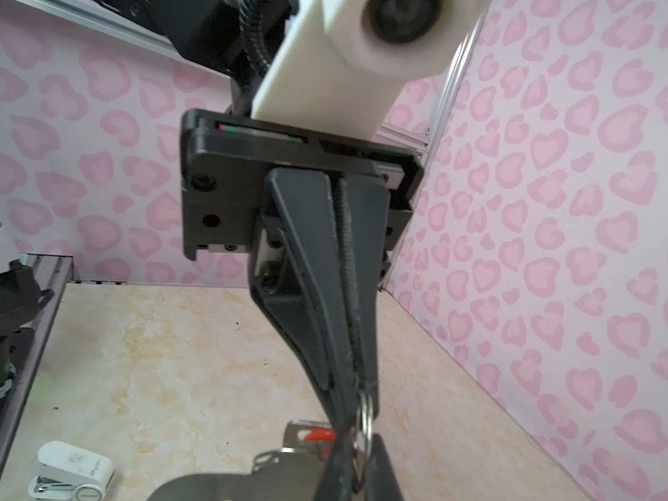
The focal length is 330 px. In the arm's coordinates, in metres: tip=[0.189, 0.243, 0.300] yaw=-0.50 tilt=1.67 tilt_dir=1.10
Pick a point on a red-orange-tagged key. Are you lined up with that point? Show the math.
Red-orange-tagged key: at (318, 434)
Spot straight below the gripper: below the image
Gap right in the image ~ -0.006 m
Gap up in the image ~ 0.028 m
Image right, in the arm's axes = (cos(yaw), sin(yaw)) = (cos(-0.50), sin(-0.50)) = (0.878, -0.479)
Image up, in the arm's axes = (-sin(yaw), cos(yaw)) = (0.479, 0.878)
Move = gap right * image right + gap up * image up = -0.006 * (0.878, -0.479) + 0.028 * (0.479, 0.878) = (0.008, 0.027) m
Target = tip + move = (0.189, 0.243) + (0.008, 0.027) = (0.197, 0.270) m
Distance to move = sqrt(0.008**2 + 0.027**2) = 0.028 m
Lined up (within 0.02 m)? 0.028 >= 0.02, so no
